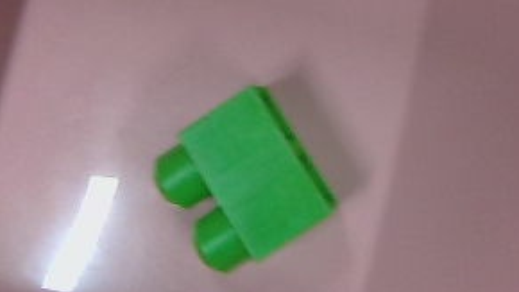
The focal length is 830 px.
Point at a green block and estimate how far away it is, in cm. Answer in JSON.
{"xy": [240, 156], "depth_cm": 34.1}
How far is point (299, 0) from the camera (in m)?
0.38
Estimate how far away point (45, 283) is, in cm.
37.7
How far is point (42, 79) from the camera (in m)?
0.39
